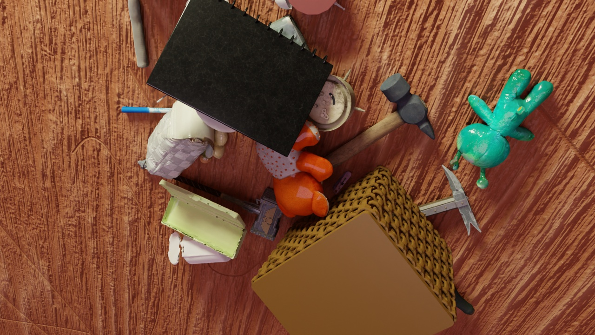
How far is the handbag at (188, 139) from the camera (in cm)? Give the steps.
Edge pixels: (196, 111), (149, 173)
Real size ≈ 14.3 cm
Size in the image = √((196 − 149)² + (173 − 111)²) = 78 px
Focal length ≈ 430 px
Depth = focal length × real size ÷ size in the image = 430 × 14.3 ÷ 78 = 78.8 cm
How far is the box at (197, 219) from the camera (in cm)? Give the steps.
Edge pixels: (158, 183), (245, 226)
Real size ≈ 19.6 cm
Size in the image = √((245 − 158)² + (226 − 183)²) = 97 px
Depth = focal length × real size ÷ size in the image = 430 × 19.6 ÷ 97 = 86.9 cm
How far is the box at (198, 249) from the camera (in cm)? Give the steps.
Edge pixels: (170, 235), (228, 261)
Real size ≈ 14.0 cm
Size in the image = √((228 − 170)² + (261 − 235)²) = 64 px
Depth = focal length × real size ÷ size in the image = 430 × 14.0 ÷ 64 = 94.1 cm
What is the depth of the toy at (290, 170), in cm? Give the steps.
Edge pixels: (256, 143), (325, 215)
Real size ≈ 17.5 cm
Size in the image = √((325 − 256)² + (215 − 143)²) = 100 px
Depth = focal length × real size ÷ size in the image = 430 × 17.5 ÷ 100 = 75.2 cm
